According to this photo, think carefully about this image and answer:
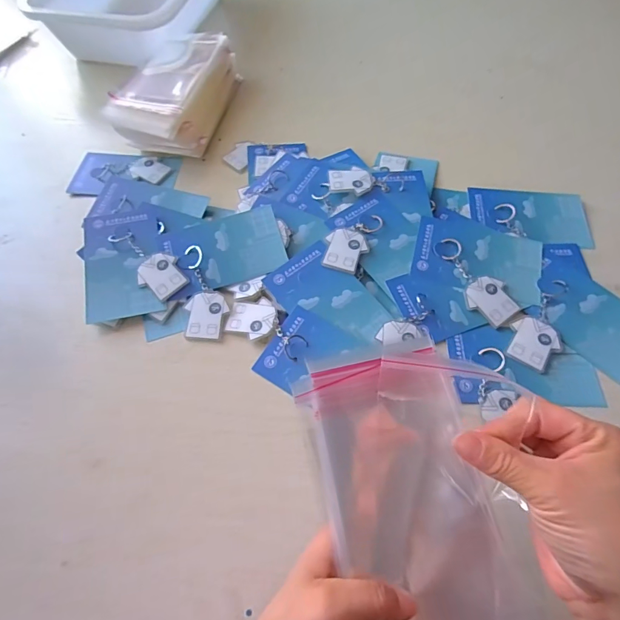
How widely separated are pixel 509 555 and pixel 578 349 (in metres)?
0.239

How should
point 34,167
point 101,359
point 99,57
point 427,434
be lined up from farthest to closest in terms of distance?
point 99,57, point 34,167, point 101,359, point 427,434

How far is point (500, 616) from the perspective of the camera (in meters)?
0.229

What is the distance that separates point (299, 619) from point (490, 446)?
0.443 feet

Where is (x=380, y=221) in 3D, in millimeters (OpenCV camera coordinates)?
(79, -99, 458)

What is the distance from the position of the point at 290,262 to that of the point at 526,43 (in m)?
0.576

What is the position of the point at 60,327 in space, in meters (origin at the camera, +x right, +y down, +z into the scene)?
(-0.258, 0.018, 0.423)

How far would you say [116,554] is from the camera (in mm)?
319

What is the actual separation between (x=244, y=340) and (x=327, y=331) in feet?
0.278

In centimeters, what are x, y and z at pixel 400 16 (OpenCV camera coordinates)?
(15.7, -50.8, 70.8)

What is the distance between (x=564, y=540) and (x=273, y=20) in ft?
2.853

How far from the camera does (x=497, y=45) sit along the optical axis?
65.8cm

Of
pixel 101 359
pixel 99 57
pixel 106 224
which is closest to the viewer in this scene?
pixel 101 359

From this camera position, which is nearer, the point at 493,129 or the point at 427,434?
the point at 427,434

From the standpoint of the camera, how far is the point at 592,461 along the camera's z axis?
0.678ft

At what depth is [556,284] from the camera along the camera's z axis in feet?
1.394

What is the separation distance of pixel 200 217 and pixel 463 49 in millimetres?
512

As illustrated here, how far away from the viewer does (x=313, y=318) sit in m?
0.414

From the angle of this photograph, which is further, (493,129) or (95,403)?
(493,129)

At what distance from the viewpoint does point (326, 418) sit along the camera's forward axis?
0.791 ft

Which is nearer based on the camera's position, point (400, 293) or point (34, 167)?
point (400, 293)

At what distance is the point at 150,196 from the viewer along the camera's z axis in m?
0.510

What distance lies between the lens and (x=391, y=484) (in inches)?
9.20
